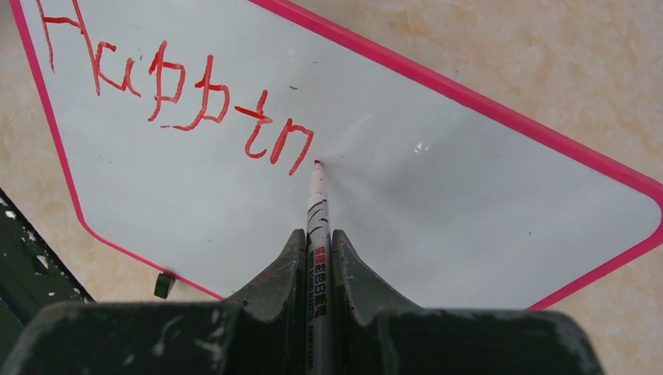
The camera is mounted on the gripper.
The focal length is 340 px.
Does pixel (16, 292) fall at a range of less than 50cm from the camera? Return a boolean.
true
How far into the scene is pixel (587, 225), counting from the camera (cm)? Just the number.
16.5
From where the camera sits, does pixel (621, 156) lie nearer than pixel (456, 302)? Return a boolean.
false
What's the z-distance of pixel (314, 137) from the camera (cm)? Just the number.
17.9
From where the camera sits, does pixel (90, 48) lie nearer than pixel (87, 168)? Return a boolean.
true
Could you work out the distance between pixel (16, 292) and pixel (621, 156) (cm)? Just the number.
66.5
